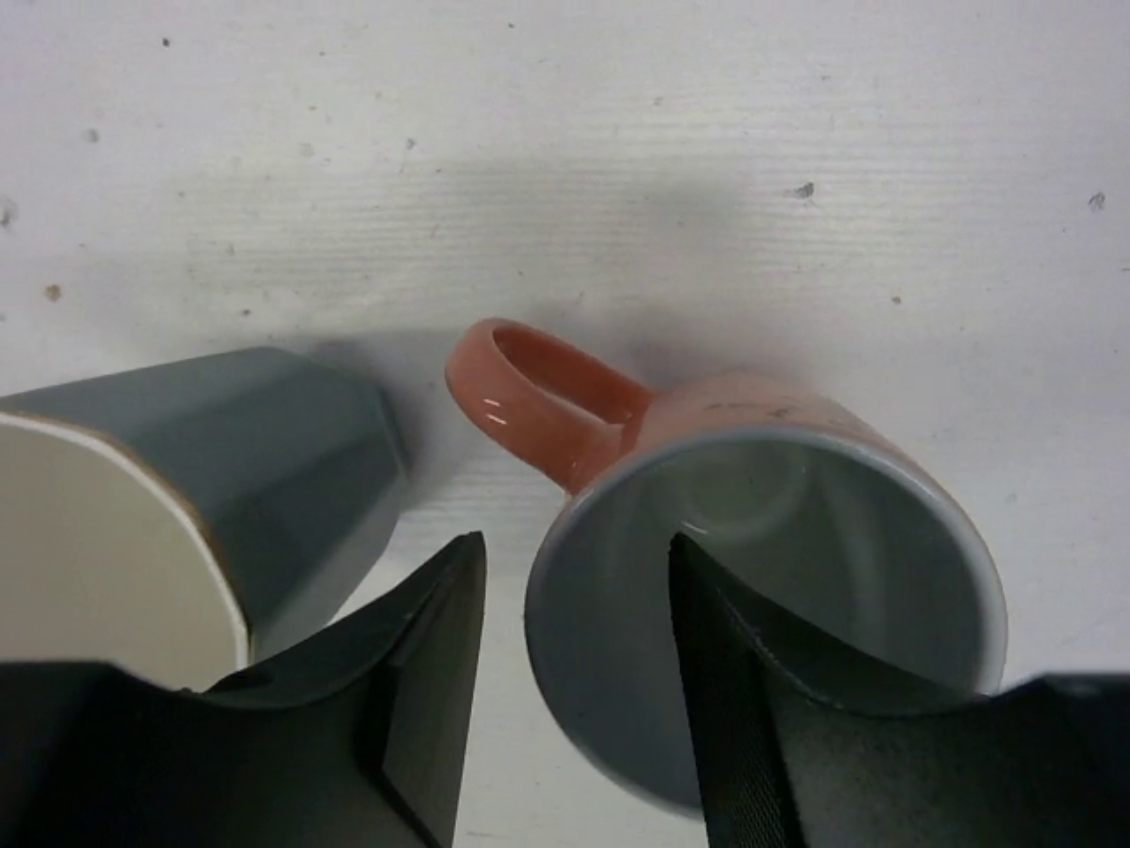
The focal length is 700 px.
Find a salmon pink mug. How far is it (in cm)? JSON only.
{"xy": [747, 463], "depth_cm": 20.8}
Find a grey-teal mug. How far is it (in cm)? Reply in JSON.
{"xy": [198, 507], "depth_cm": 12.0}
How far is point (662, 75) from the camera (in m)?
0.186
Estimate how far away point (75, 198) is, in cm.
22.0
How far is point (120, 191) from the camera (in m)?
0.217
